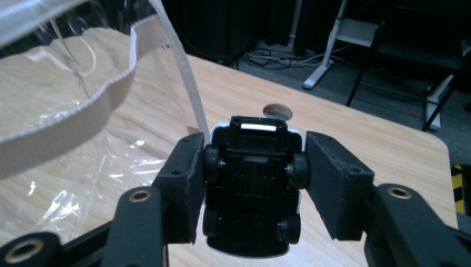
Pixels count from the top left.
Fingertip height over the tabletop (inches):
6.4
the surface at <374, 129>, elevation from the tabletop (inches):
0.0
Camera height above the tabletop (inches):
9.6
